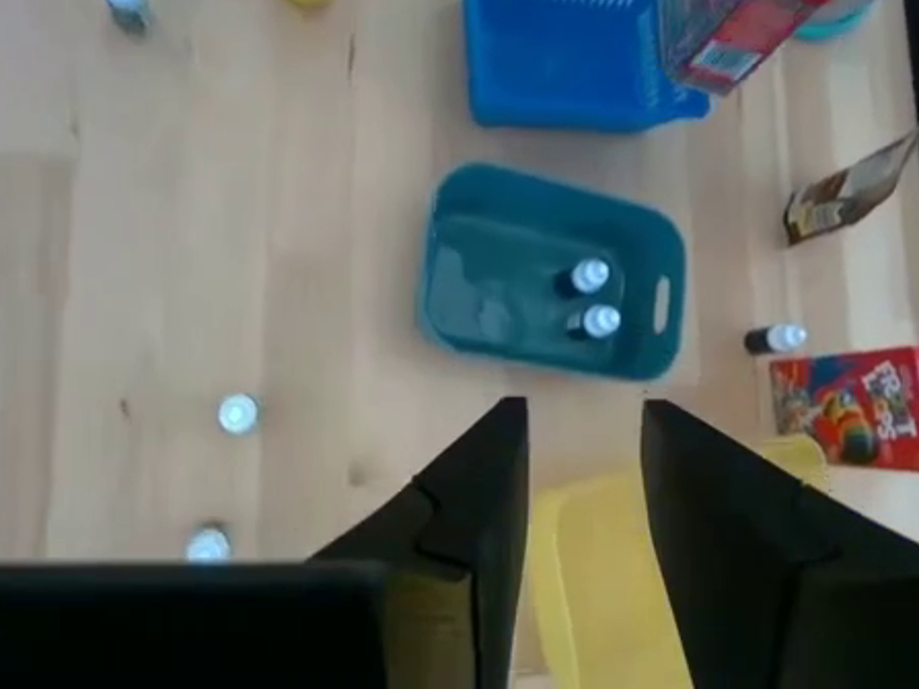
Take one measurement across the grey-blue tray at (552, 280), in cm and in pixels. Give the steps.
Actual span ≈ 11.2 cm
Opposite edges: (538, 365), (571, 185)
Apparent span = √((571 − 538)² + (365 − 185)²) = 183 px
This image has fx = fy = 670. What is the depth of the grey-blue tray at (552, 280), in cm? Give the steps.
Depth = focal length × actual span / apparent span = 670 × 11.2 / 183 = 41.0 cm
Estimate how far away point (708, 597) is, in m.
0.078
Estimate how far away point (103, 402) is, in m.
0.332
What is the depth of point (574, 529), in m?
0.414
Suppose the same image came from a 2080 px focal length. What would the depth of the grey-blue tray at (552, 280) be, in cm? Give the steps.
Depth = focal length × actual span / apparent span = 2080 × 11.2 / 183 = 127.3 cm
